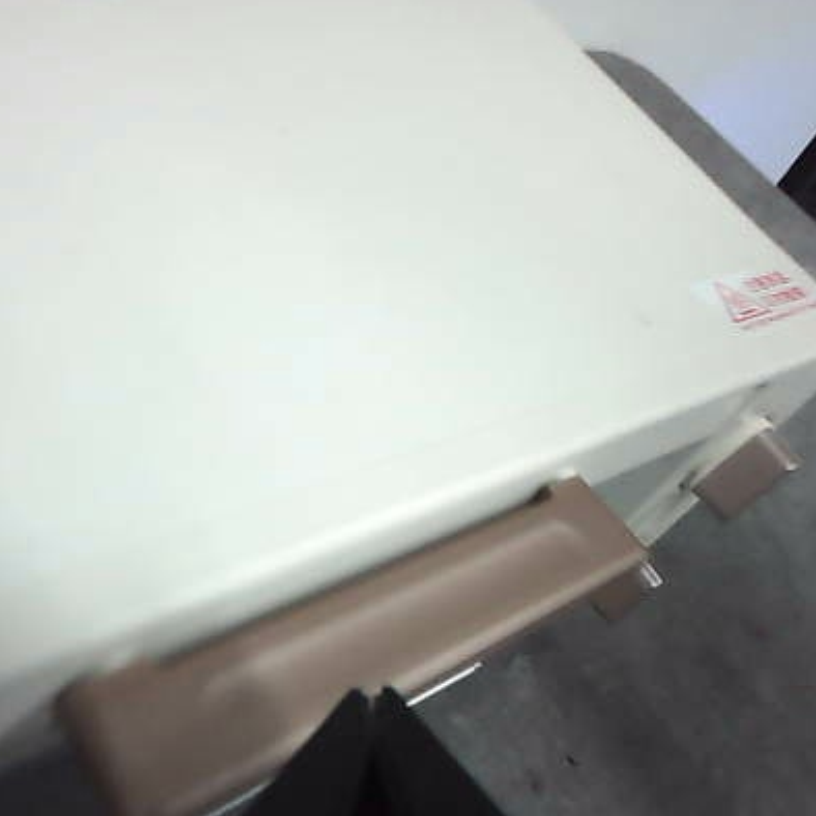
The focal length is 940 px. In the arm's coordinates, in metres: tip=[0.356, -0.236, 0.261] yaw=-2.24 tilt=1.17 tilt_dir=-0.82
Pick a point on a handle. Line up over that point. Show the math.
Handle: at (361, 643)
Where the gripper would land: (321, 807)
Gap right in the picture ≈ 0.009 m
Gap up in the picture ≈ 0.039 m
Picture right, in the arm's axes = (cos(yaw), sin(yaw)) = (cos(-2.24), sin(-2.24)) = (-0.620, -0.784)
Picture up, in the arm's axes = (-sin(yaw), cos(yaw)) = (0.784, -0.620)
Move = gap right × picture right + gap up × picture up = 0.009 × (-0.620, -0.784) + 0.039 × (0.784, -0.620) = (0.025, -0.031) m
Goal = tip + move = (0.356, -0.236) + (0.025, -0.031) = (0.381, -0.267) m
Length of the move = √(0.025² + (-0.031)²) = 0.040 m
Lined up before moving (within 0.02 m)? 0.040 ≥ 0.02, so no
